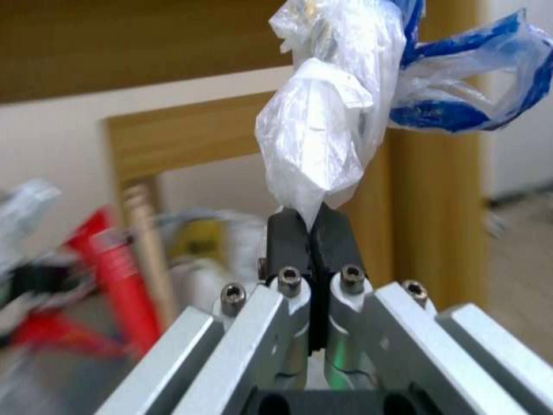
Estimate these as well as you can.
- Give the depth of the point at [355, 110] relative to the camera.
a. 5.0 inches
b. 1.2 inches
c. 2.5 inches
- a
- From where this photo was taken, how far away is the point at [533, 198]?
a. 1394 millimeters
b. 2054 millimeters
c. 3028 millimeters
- a
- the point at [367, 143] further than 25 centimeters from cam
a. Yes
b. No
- b
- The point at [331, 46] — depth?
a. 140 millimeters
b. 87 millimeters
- a
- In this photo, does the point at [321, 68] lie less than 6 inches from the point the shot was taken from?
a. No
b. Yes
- b
